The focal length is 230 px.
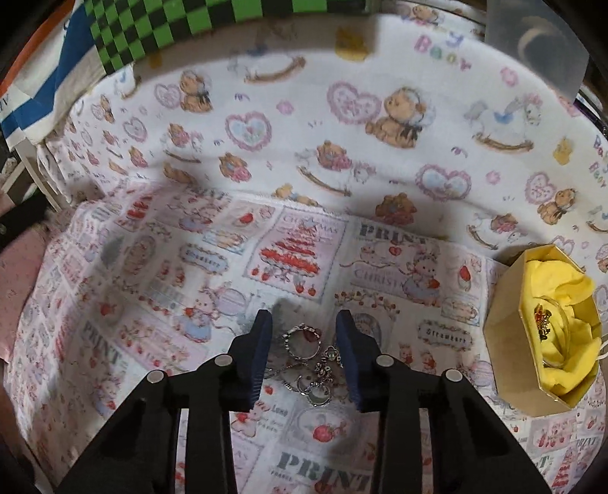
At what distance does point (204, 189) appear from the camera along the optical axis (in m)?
0.203

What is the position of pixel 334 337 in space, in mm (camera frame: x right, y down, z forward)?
(18, 47, 128)

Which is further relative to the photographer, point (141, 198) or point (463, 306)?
point (141, 198)

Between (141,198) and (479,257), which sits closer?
(479,257)

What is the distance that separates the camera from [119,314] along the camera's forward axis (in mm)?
133

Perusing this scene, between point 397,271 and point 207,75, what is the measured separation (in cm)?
17.9

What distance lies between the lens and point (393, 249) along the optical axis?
0.510ft

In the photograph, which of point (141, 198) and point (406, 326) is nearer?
point (406, 326)

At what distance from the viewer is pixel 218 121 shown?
0.453ft

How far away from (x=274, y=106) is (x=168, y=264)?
0.442 ft

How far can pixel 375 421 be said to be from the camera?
0.326 ft

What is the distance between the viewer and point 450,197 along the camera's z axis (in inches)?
5.03

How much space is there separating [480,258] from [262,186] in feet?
0.625

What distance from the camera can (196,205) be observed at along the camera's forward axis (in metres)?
0.190

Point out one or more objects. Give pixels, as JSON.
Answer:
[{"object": "ring", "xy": [301, 339]}]

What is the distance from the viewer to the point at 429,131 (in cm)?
9.9

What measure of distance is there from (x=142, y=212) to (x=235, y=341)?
18.6 cm

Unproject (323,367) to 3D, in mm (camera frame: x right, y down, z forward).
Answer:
(11, 62, 119)
